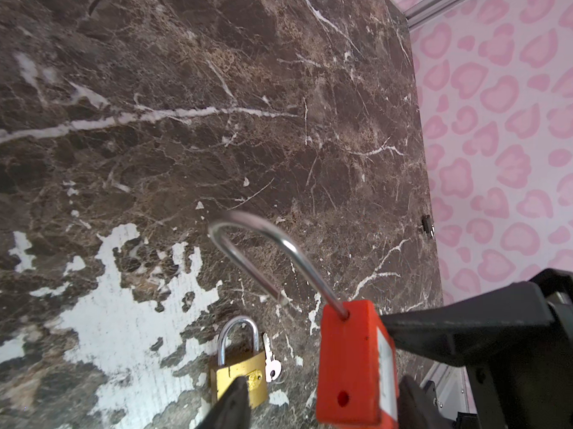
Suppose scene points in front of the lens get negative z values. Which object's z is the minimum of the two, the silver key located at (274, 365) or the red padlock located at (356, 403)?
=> the silver key
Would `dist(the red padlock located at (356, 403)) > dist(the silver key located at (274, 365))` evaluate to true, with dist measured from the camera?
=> no
